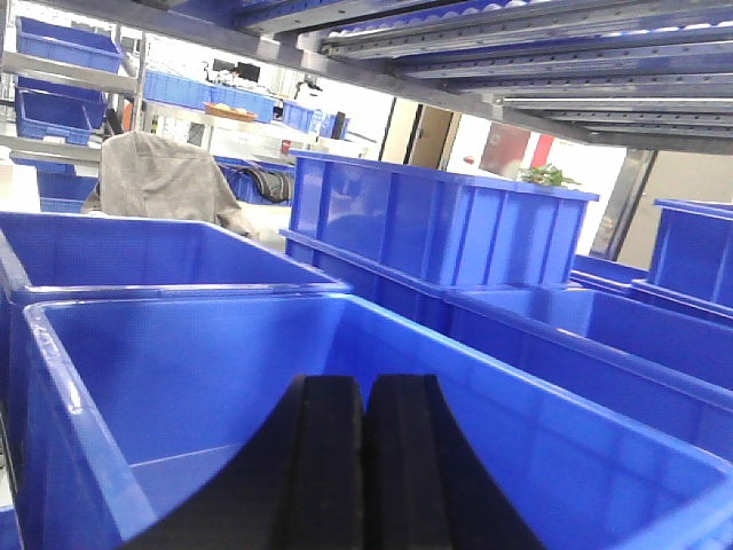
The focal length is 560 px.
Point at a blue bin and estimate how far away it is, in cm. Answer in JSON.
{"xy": [443, 228], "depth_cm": 77.0}
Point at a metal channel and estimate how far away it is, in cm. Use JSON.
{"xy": [556, 20], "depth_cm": 66.1}
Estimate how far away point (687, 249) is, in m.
0.967
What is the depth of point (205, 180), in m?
2.073
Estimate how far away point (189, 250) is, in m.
0.956
